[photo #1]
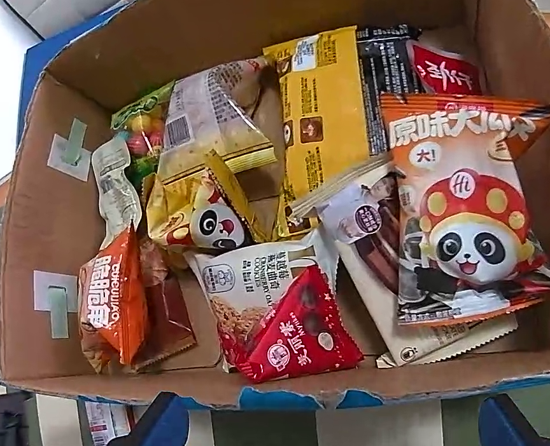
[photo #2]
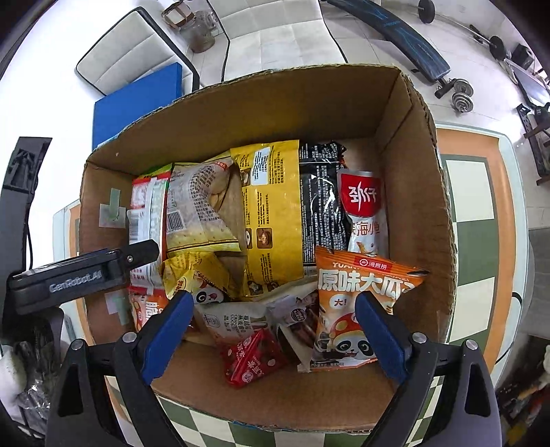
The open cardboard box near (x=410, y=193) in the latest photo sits 128 millimetres from the camera.
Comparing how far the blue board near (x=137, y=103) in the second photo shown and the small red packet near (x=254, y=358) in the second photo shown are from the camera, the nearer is the small red packet.
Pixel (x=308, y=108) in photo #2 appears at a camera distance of 146 millimetres.
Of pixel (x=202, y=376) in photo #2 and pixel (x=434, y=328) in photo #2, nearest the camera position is pixel (x=434, y=328) in photo #2.
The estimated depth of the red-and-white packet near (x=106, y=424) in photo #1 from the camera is 273 millimetres.
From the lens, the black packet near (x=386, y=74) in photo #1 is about 211 millimetres away.
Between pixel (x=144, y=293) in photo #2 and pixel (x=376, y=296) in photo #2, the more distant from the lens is pixel (x=144, y=293) in photo #2.
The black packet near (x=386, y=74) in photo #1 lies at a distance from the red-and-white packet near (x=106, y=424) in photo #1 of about 327 millimetres.
